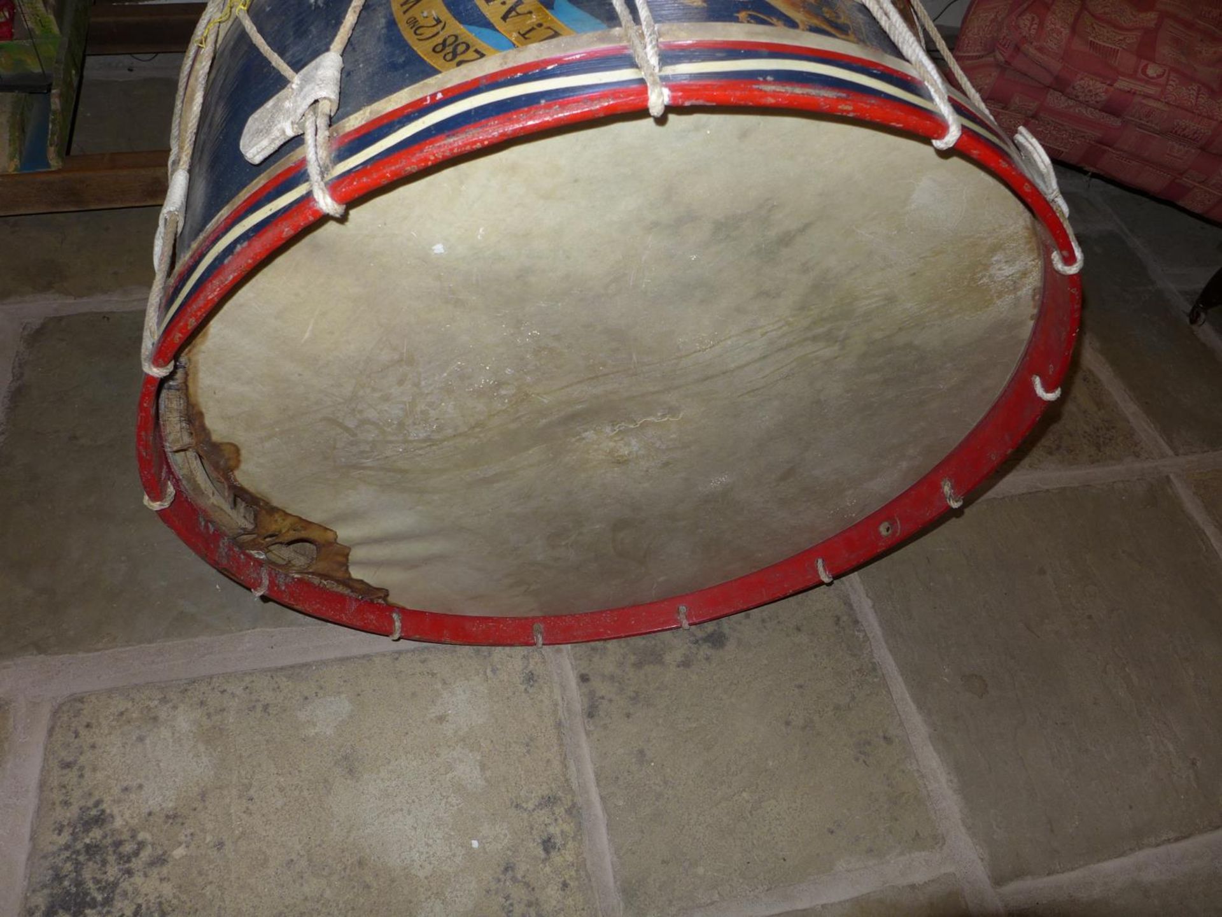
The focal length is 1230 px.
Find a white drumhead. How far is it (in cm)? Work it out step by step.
Position in the image: (622, 355)
Edges: (213, 434), (1038, 275)
Span in pixels = sqrt((1038 - 213)**2 + (434 - 275)**2) = 840 px
True span ~ 63.9 cm
Distance = focal length * true span / span in pixels = 1230 * 63.9 / 840 = 93.6 cm
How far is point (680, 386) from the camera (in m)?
0.981
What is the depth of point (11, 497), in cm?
128.9
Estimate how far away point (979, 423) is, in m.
1.100
